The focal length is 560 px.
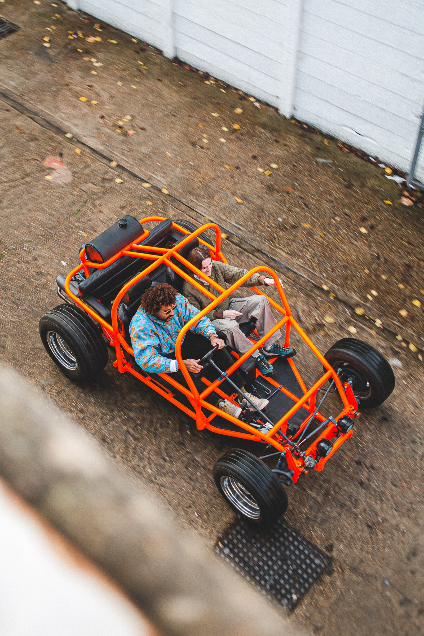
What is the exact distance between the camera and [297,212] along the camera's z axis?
7.09 meters

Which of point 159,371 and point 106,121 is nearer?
point 159,371

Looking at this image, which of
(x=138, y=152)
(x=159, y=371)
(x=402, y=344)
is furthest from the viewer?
(x=138, y=152)

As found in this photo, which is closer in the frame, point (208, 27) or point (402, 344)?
point (402, 344)

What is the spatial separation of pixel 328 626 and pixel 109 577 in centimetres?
170

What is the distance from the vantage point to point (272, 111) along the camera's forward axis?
8.27 metres

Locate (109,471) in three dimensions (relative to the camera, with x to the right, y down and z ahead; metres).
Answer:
(-0.89, 1.34, 4.88)

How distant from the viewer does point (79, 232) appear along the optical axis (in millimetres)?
6641

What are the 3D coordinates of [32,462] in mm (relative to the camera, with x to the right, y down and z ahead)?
(-1586, 1278, 4945)

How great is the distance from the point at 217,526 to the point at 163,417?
112 centimetres

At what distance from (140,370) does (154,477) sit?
0.95 metres

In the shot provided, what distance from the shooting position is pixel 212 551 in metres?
4.48

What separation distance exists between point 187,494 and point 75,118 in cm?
562

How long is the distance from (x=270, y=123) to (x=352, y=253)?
2610 mm

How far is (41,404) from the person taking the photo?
207 inches

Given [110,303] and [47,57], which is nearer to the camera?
[110,303]

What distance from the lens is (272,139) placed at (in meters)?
7.91

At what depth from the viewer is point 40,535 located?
15.3 feet

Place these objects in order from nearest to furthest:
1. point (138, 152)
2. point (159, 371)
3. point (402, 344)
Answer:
point (159, 371) < point (402, 344) < point (138, 152)

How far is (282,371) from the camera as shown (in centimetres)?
521

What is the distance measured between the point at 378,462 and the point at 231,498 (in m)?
1.43

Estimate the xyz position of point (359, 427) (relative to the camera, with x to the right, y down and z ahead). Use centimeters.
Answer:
(138, 102, 523)

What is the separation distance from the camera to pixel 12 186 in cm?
705
